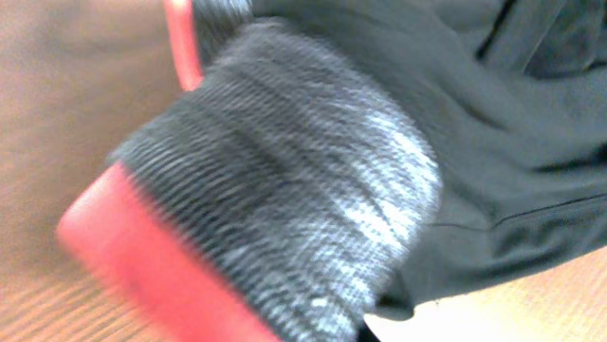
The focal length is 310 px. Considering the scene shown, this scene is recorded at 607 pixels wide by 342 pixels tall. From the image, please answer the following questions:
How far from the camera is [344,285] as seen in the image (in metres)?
0.067

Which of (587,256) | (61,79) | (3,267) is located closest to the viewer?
(3,267)

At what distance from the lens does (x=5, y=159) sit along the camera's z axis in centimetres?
16.4

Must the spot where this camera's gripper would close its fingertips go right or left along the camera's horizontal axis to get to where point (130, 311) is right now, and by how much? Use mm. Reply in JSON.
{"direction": "left", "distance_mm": 90}

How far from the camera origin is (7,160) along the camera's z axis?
0.164m

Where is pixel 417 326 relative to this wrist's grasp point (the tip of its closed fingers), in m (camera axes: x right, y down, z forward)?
(0.066, 0.057, 0.084)

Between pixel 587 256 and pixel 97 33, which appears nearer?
pixel 97 33

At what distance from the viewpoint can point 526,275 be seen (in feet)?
0.644

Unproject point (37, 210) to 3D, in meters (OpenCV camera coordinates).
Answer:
(-0.142, 0.021, 0.161)

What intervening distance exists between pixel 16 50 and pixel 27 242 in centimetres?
11.0

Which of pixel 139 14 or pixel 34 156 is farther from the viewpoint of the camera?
pixel 139 14

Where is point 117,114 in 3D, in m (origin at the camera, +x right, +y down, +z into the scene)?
(-0.110, -0.033, 0.178)

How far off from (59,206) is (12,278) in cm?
3.9

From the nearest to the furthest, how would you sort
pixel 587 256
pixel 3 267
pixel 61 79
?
pixel 3 267
pixel 61 79
pixel 587 256

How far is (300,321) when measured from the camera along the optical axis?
0.062 meters

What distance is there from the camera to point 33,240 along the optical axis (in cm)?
15.8

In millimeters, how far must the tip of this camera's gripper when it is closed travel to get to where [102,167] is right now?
139

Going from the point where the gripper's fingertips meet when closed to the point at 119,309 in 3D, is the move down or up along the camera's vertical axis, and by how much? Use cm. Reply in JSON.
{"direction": "down", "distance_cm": 3.7}

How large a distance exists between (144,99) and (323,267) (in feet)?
0.543

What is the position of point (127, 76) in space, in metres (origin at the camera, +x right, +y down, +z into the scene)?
(-0.107, -0.057, 0.183)

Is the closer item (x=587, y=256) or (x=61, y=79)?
(x=61, y=79)

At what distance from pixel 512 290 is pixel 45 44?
0.322m

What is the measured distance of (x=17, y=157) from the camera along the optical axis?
165mm

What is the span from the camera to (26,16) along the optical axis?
18.1 centimetres

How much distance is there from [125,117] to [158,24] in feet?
0.211

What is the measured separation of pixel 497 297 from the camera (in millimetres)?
190

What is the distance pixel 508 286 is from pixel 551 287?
3.1cm
